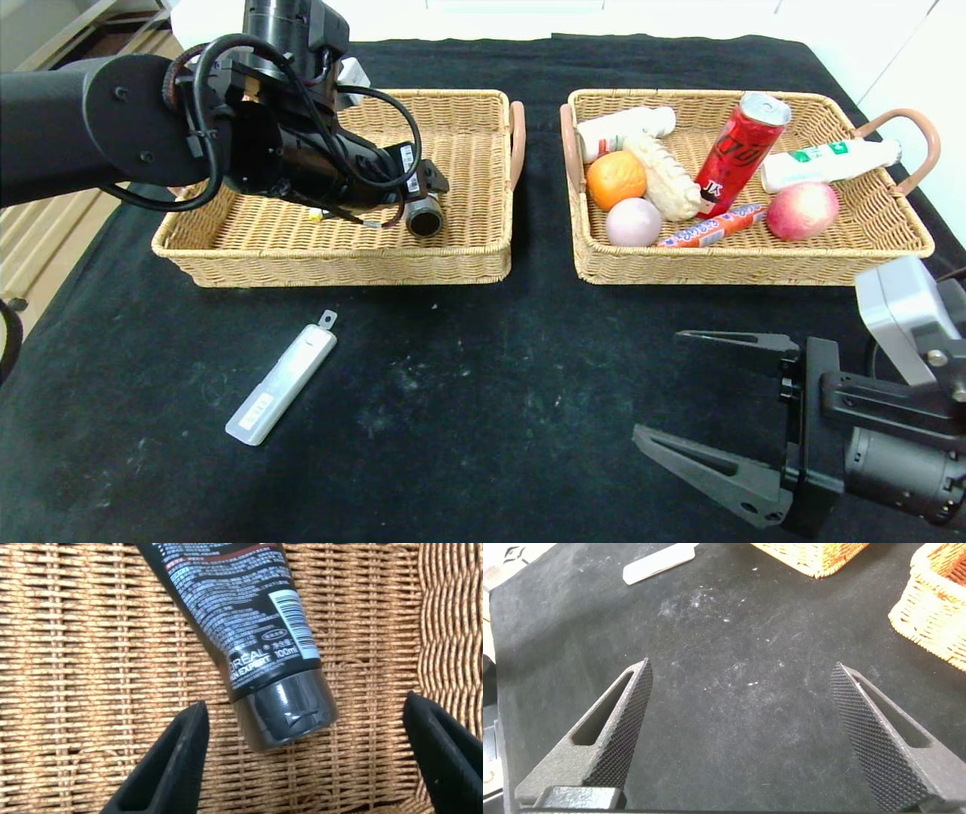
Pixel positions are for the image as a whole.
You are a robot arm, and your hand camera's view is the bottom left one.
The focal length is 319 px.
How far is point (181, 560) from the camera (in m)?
0.136
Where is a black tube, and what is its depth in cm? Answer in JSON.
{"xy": [237, 622], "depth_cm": 13.7}
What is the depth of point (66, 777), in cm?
15.6
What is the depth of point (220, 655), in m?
0.143
